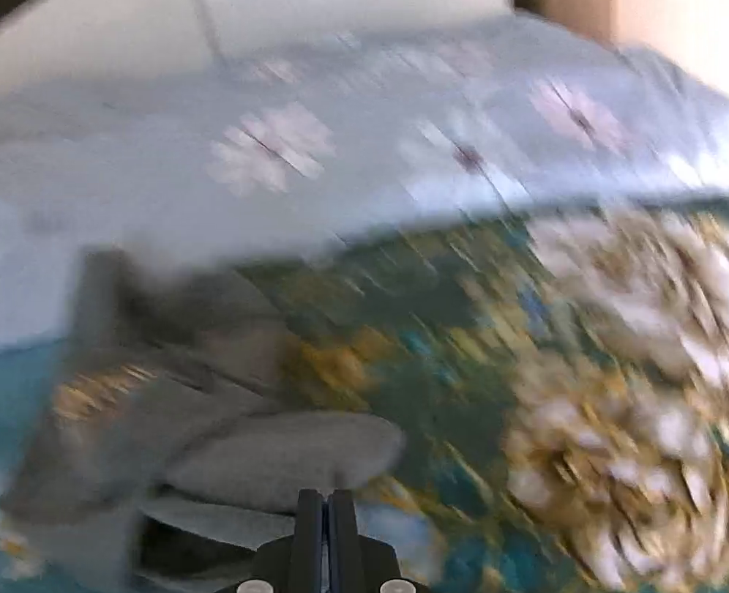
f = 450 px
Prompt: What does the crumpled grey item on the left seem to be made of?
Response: Soft fabric

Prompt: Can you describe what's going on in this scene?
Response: A blurry close view shows what looks like a bed, with a pale blue-grey flowered cover behind a dark green one with big cream blooms. A crumpled grey piece of cloth lies on the left, and the dark tips of a gripper poke in at the bottom.

Prompt: How far off is the pale-blue duvet located at [164, 197] from the point at [397, 378]?
Response: My estimate is 437 mm.

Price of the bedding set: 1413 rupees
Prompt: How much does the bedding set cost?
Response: 1413 rupees

Prompt: Find the distance between the point at [407, 282] and the camera.
Response: 446 mm from the camera.

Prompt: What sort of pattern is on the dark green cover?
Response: Large cream and golden flowers

Prompt: From the camera, how far is the point at [262, 588]?
Response: Around 71 mm.

